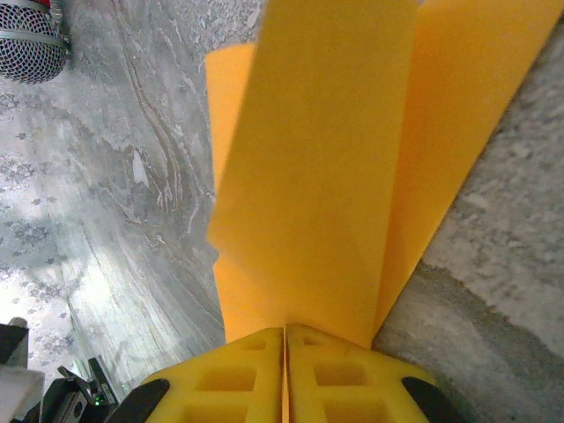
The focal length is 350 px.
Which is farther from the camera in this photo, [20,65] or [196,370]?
[20,65]

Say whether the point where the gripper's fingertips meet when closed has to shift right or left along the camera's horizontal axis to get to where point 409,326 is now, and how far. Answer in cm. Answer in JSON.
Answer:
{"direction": "right", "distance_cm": 2.4}

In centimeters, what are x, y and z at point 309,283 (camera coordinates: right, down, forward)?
(0.6, 1.7, 8.4)

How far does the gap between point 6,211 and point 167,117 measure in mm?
618

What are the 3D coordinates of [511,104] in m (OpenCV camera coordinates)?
(0.032, -0.015, 0.047)

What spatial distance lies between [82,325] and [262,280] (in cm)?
57.8

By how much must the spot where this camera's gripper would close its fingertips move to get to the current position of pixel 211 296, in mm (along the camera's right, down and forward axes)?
(-30, -1, 45)

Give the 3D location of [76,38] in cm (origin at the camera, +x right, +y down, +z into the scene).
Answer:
(-13.3, -11.2, 21.9)

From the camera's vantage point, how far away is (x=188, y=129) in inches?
4.89

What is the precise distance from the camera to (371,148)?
6.4 cm

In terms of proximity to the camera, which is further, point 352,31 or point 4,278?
point 4,278

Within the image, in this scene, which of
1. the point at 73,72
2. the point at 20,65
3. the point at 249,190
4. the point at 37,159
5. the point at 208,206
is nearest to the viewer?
the point at 249,190

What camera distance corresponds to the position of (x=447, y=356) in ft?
0.206

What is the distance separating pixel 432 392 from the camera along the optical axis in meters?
0.059

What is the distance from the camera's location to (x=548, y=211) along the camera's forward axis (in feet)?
0.152

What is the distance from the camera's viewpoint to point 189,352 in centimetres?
17.4

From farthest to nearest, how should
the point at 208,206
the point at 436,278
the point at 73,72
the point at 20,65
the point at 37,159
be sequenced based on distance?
the point at 37,159, the point at 73,72, the point at 20,65, the point at 208,206, the point at 436,278

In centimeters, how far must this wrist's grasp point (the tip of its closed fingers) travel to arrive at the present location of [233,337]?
3.0

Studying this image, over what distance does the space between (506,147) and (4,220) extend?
2.412ft

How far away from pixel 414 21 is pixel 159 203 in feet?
0.445

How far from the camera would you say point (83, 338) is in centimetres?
58.2

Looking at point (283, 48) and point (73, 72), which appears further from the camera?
point (73, 72)

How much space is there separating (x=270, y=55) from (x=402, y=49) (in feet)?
0.109

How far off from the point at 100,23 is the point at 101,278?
23.3cm

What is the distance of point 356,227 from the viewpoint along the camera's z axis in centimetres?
7.1

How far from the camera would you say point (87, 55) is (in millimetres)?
207

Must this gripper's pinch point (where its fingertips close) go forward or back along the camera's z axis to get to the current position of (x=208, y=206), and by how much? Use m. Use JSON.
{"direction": "forward", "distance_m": 0.031}
